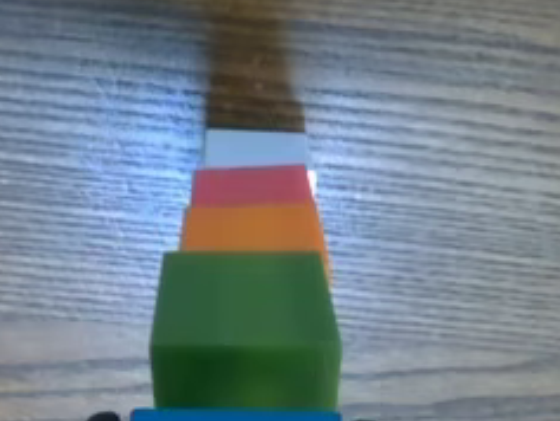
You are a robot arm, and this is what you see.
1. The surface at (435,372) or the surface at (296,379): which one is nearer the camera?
The surface at (296,379).
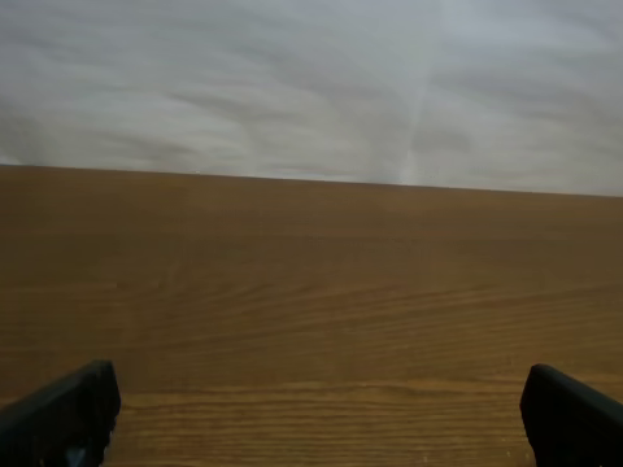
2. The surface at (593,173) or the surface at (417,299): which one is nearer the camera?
The surface at (417,299).
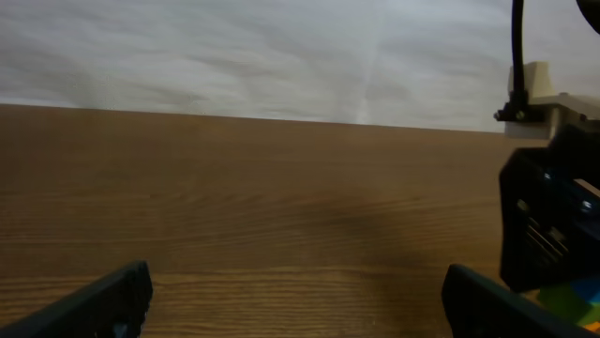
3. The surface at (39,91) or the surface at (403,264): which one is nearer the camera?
The surface at (403,264).
